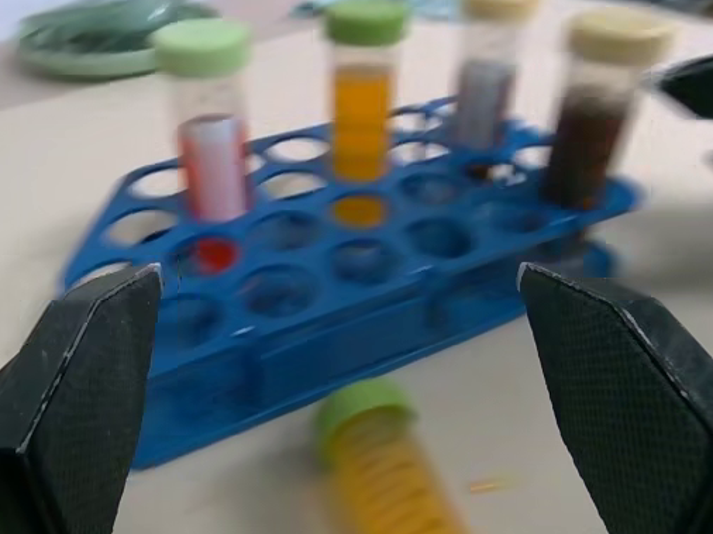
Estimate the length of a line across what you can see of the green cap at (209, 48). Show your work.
Actual size ≈ 3.4 cm
Opposite edges: (154, 48), (248, 48)
Size in pixels = 248 - 154 = 94 px
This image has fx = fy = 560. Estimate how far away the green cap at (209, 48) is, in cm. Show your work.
Distance from the camera = focal length × actual size / size in pixels = 560 × 3.4 / 94 = 20.3 cm
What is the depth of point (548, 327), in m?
0.09
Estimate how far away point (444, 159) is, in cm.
27.4
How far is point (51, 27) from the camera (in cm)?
51.4
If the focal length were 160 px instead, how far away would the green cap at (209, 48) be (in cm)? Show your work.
Distance from the camera = focal length × actual size / size in pixels = 160 × 3.4 / 94 = 5.8 cm
